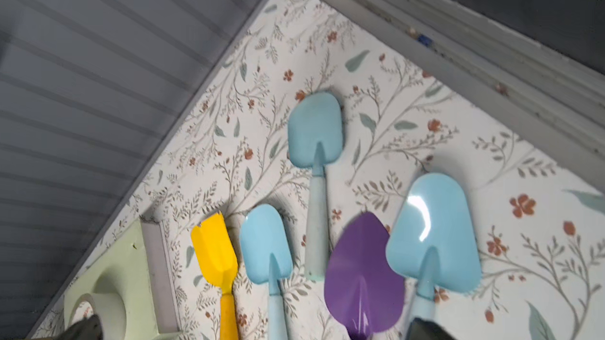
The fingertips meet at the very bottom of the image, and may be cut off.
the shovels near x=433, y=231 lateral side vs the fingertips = right
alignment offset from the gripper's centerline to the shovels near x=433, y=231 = 6.0 inches to the right / 3.8 inches down
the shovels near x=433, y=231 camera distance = 11.3 inches
